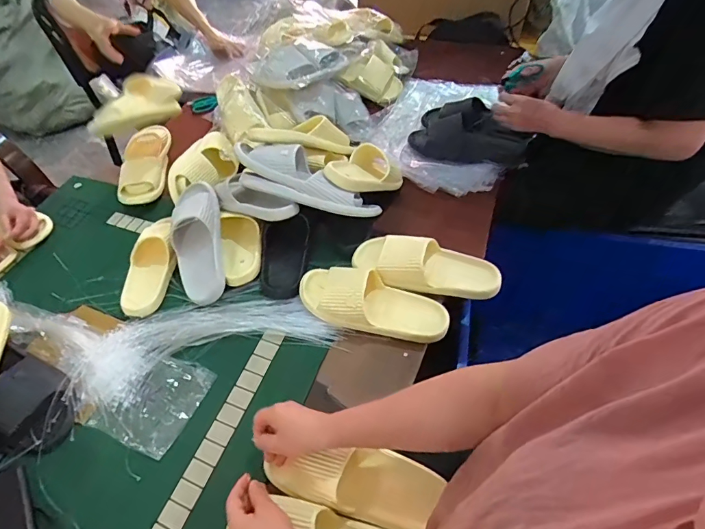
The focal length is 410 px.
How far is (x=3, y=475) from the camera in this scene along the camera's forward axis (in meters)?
0.58

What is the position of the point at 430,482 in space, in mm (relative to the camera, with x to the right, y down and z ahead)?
(104, 295, 572)

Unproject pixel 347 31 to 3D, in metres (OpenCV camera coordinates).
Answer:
(-0.019, -0.661, 1.174)

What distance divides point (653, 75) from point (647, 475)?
88.4 centimetres

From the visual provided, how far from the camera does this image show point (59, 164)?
6.550 feet

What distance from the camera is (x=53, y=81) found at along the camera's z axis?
6.999ft

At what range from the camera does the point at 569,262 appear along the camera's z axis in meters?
1.10

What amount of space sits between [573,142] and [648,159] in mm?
145

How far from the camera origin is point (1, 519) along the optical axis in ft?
1.79

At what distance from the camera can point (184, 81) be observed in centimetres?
140.0

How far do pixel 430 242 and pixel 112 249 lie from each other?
70.7 centimetres

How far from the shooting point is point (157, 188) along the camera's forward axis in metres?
0.98

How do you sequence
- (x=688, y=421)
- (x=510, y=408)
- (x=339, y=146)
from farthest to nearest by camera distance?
(x=339, y=146), (x=510, y=408), (x=688, y=421)

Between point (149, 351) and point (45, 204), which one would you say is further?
point (45, 204)

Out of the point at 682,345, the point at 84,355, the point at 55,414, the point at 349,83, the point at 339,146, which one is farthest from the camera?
the point at 349,83

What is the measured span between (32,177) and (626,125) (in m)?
1.52

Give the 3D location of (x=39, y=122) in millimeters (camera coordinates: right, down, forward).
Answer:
(-1799, -814, 2242)

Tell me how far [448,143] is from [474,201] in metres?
0.15

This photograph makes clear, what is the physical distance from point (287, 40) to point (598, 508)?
1.12m

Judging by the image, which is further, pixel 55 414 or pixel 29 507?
pixel 55 414

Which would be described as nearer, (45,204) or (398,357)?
(398,357)

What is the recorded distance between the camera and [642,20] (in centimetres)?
89.1

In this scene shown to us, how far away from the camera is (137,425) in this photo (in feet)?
2.13
